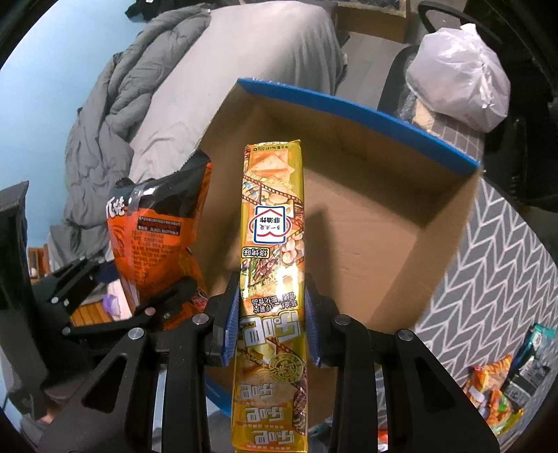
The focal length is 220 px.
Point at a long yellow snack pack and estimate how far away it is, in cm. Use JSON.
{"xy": [270, 397], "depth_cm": 8.2}
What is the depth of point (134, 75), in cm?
77.0
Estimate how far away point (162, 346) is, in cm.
6.3
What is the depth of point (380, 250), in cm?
21.2
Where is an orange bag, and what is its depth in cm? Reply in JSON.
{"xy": [153, 216], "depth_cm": 12.1}
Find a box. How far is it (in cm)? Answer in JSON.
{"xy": [390, 194], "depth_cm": 20.8}
